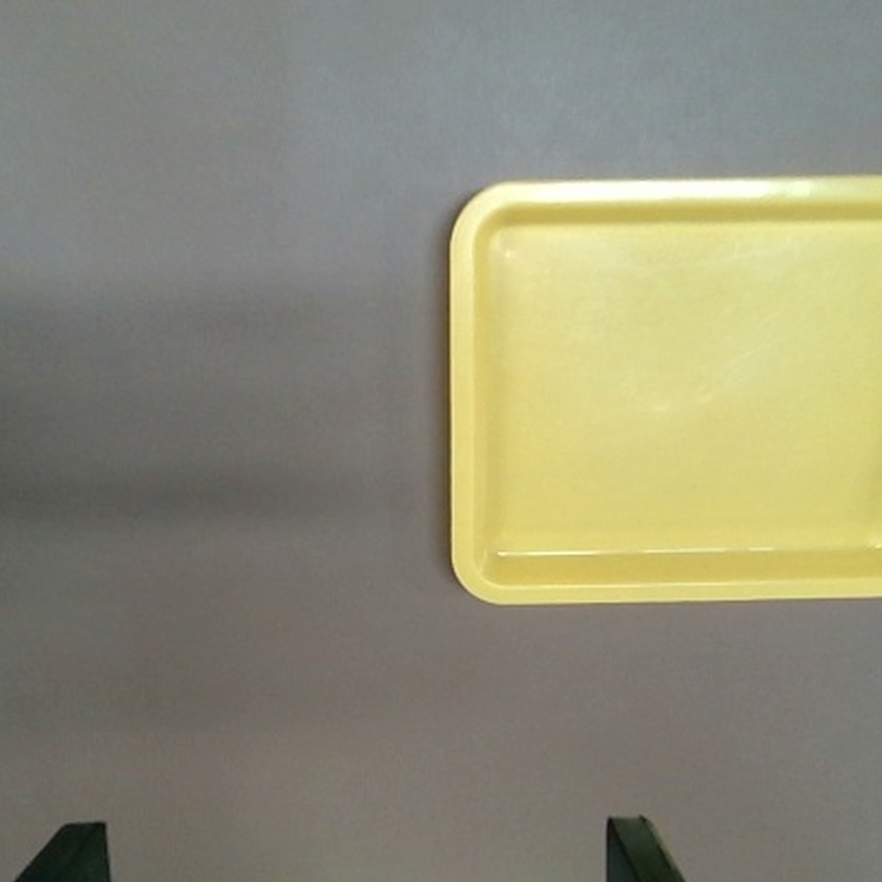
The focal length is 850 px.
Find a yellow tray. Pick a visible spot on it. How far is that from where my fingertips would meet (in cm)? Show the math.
Where the fingertips would meet: pixel (359, 835), depth: about 16.4 cm
Yellow tray: pixel (719, 383), depth: about 54.3 cm
Forward = object depth - fingertip depth = 54.3 - 16.4 = 37.9 cm
Right of the fingertips: about 20.7 cm
Down from the fingertips: about -15.3 cm
Distance = sqrt(forward^2 + right^2 + down^2) = sqrt(37.9^2 + 20.7^2 + (-15.3)^2) = 45.8 cm
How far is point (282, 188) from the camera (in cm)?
50.0
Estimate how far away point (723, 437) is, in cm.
55.6
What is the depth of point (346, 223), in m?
0.507
